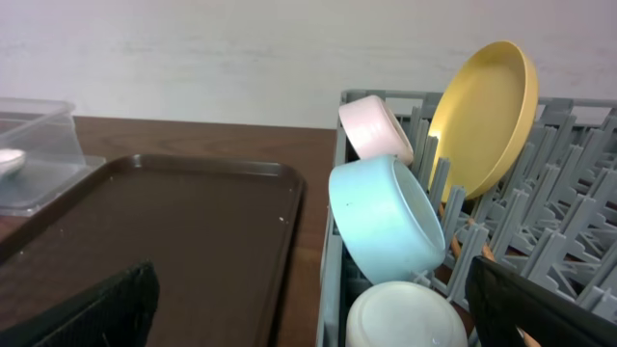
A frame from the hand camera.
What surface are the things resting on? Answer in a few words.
A dark brown wooden table

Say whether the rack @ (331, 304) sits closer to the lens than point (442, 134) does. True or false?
true

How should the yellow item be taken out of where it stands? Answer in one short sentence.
Grip it by its exposed rim and lift it straight up, clear of the prongs.

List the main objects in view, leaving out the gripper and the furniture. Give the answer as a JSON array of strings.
["grey dish rack", "yellow plate", "pink cup", "light blue cup", "white cup", "brown tray", "clear plastic container"]

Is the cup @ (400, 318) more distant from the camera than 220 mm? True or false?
false

